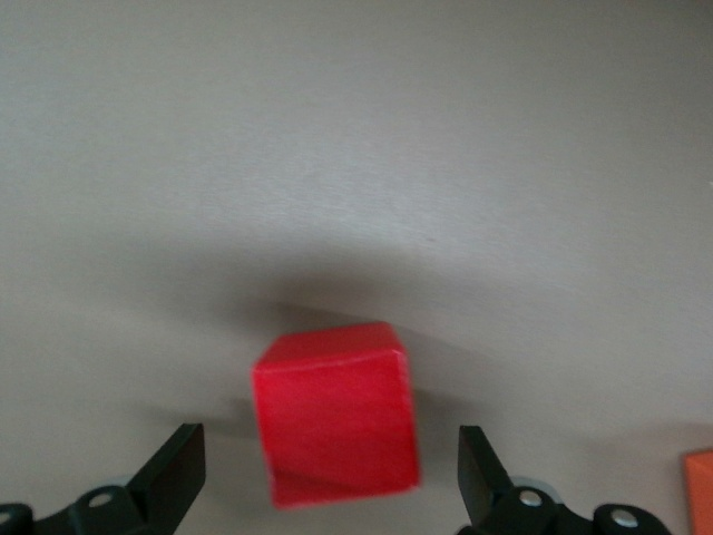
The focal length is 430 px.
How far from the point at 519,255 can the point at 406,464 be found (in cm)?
9.9

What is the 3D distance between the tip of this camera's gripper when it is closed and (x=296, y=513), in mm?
53

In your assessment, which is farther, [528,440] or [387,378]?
[528,440]

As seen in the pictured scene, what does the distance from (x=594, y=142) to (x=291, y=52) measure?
134 mm

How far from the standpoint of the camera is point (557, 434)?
19.1 cm

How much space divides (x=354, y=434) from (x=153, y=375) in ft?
0.316

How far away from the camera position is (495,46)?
0.180 m

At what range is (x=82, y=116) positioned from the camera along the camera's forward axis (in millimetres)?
176

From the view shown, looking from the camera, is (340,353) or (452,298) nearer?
(340,353)

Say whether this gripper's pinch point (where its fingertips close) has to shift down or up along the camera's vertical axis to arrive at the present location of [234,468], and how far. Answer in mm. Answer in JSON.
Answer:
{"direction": "down", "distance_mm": 23}

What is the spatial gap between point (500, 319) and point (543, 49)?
0.116m

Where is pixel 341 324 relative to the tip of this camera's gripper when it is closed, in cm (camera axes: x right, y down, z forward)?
(0.2, -4.0, 2.1)

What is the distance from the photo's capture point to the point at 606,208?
186 millimetres

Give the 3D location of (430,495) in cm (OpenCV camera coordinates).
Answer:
(3.1, 9.9, 19.1)

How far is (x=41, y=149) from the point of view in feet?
0.577

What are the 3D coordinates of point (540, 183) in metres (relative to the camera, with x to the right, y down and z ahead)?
(0.077, -0.038, 0.184)

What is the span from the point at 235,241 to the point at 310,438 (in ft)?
0.282

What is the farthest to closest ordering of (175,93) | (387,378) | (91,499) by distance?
(175,93) → (387,378) → (91,499)

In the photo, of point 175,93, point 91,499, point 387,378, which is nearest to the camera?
point 91,499

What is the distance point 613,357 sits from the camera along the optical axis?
0.190 m

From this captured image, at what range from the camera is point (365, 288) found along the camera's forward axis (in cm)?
18.4

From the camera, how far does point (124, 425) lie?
0.603 feet

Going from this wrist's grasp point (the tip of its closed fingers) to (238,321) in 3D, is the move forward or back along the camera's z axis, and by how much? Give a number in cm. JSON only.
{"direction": "forward", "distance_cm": 1.9}

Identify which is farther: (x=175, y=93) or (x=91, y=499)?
(x=175, y=93)

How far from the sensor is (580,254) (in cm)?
18.6

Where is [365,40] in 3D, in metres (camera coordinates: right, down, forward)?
(0.002, -0.096, 0.178)

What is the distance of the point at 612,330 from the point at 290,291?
14.2cm
